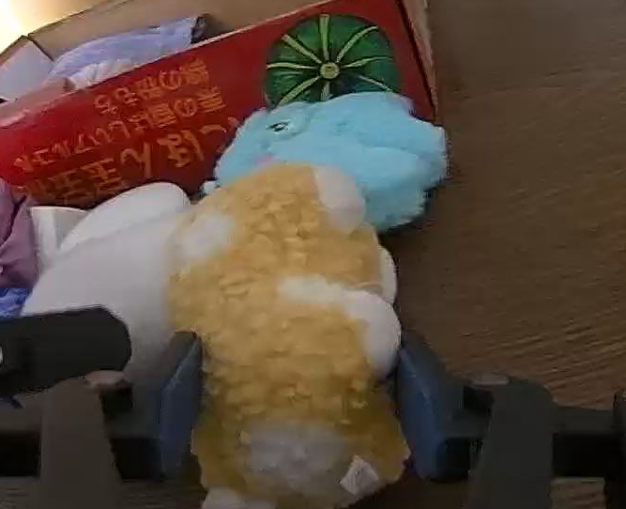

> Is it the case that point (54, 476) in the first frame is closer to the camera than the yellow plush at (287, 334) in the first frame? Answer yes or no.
Yes
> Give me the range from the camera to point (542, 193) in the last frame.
Measured from the camera, point (542, 193) in the last frame is 23.6 cm away.
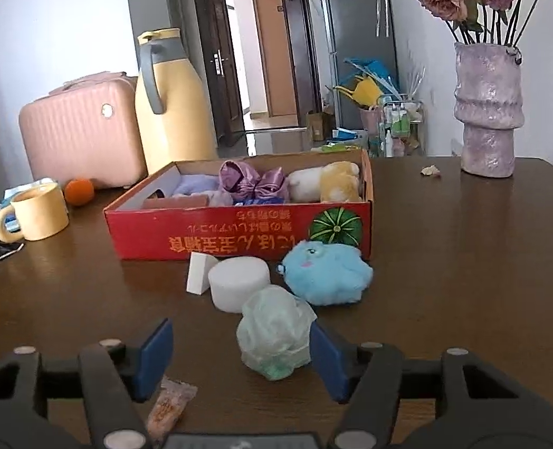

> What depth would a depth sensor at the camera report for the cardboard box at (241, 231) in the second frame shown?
The depth of the cardboard box at (241, 231) in the second frame shown is 43.7 cm.
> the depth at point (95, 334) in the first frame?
Seen from the camera, point (95, 334) in the first frame lies at a depth of 14.9 cm.
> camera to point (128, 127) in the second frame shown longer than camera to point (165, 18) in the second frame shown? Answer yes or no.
No
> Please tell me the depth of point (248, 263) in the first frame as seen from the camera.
In camera coordinates, point (248, 263) in the first frame has a depth of 14.0 cm.
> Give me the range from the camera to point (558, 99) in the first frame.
The z-distance from the camera to point (558, 99) in the first frame is 28.0 cm.
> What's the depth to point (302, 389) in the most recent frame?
From the lens, point (302, 389) in the most recent frame is about 27.2 cm away.
